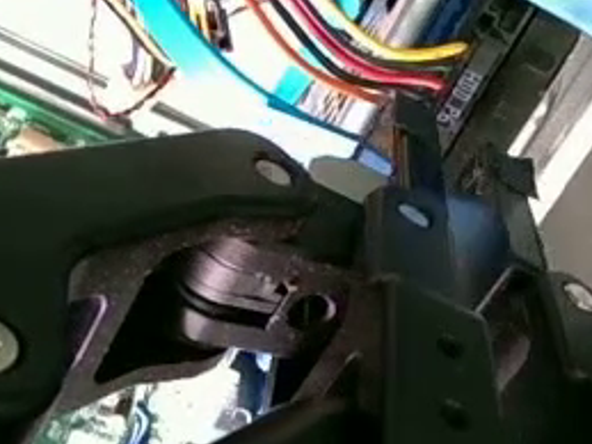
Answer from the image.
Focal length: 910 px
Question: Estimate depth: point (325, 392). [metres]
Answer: Its depth is about 0.097 m.

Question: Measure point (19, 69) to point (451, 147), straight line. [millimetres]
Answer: roughly 199 mm

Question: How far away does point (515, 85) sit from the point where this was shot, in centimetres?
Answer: 16.6 cm.

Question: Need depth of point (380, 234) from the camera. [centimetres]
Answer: Roughly 11.2 cm from the viewpoint.

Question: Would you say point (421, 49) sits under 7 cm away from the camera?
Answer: No

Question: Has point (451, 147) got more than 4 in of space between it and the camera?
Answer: Yes

